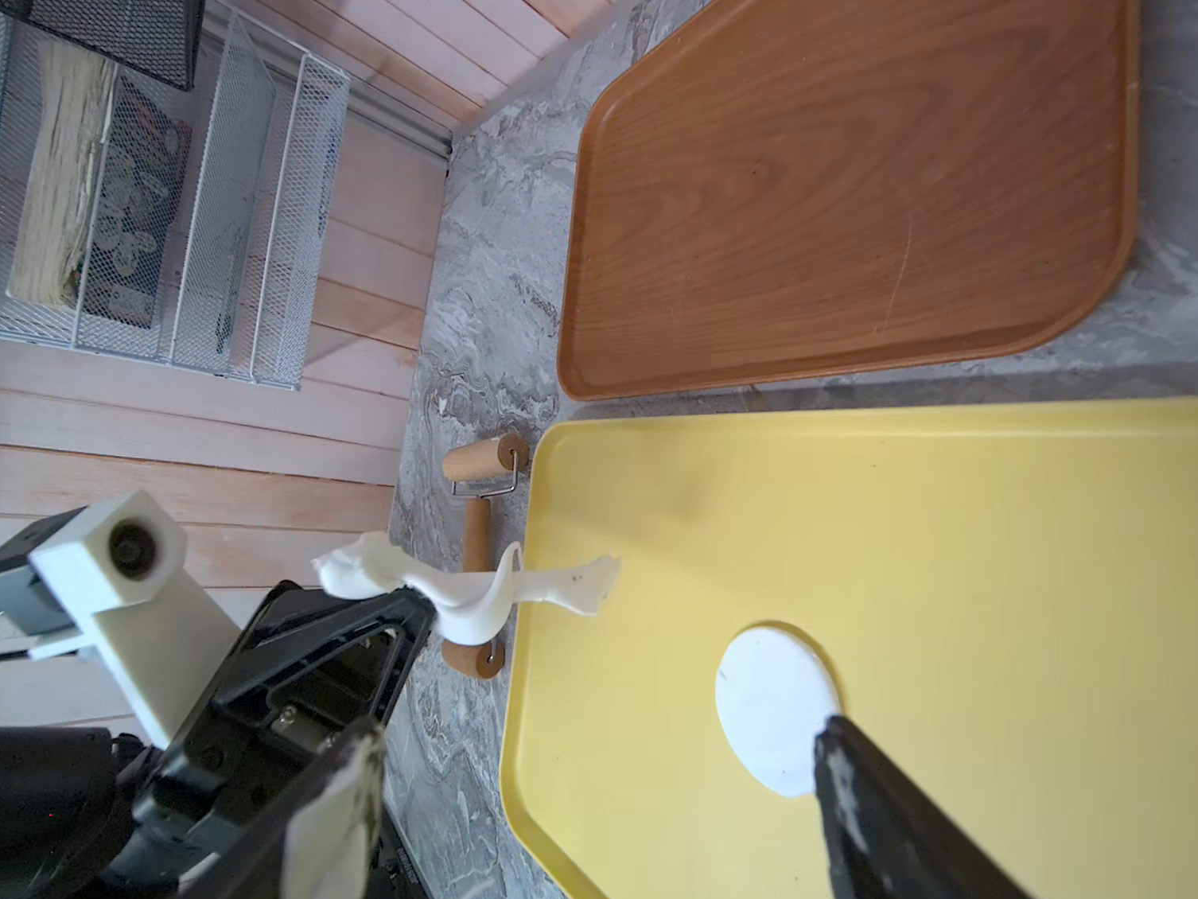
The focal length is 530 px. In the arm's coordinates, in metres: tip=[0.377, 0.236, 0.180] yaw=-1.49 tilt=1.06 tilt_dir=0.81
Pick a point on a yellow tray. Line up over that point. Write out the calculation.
Yellow tray: pixel (1093, 593)
Where the gripper would land: (607, 749)
Gap right in the picture: about 0.044 m
Gap up in the picture: about 0.027 m
Picture right, in the arm's axes = (cos(yaw), sin(yaw)) = (cos(-1.49), sin(-1.49)) = (0.081, -0.997)
Picture up, in the arm's axes = (-sin(yaw), cos(yaw)) = (0.997, 0.081)
Move = gap right * picture right + gap up * picture up = 0.044 * (0.081, -0.997) + 0.027 * (0.997, 0.081) = (0.030, -0.042) m
Goal = tip + move = (0.377, 0.236) + (0.030, -0.042) = (0.407, 0.194) m
Distance to move = sqrt(0.030^2 + (-0.042)^2) = 0.052 m
Lined up before moving (within 0.02 m)? 0.052 >= 0.02, so no
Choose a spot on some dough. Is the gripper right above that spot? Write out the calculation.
Dough: pixel (775, 692)
Where the gripper would land: (607, 749)
Gap right in the picture: about -0.075 m (measured in the arm's xy plane; from this camera angle, the point appears right of the landing spot)
Gap up in the picture: about -0.016 m (measured in the arm's xy plane; from this camera angle, the point appears above the landing spot)
Picture right, in the arm's axes = (cos(yaw), sin(yaw)) = (cos(-1.49), sin(-1.49)) = (0.081, -0.997)
Picture up, in the arm's axes = (-sin(yaw), cos(yaw)) = (0.997, 0.081)
Move = gap right * picture right + gap up * picture up = -0.075 * (0.081, -0.997) + (-0.016) * (0.997, 0.081) = (-0.022, 0.073) m
Goal = tip + move = (0.377, 0.236) + (-0.022, 0.073) = (0.355, 0.309) m
Distance to move = sqrt((-0.022)^2 + 0.073^2) = 0.076 m
Lined up (within 0.02 m)? 0.076 >= 0.02, so no
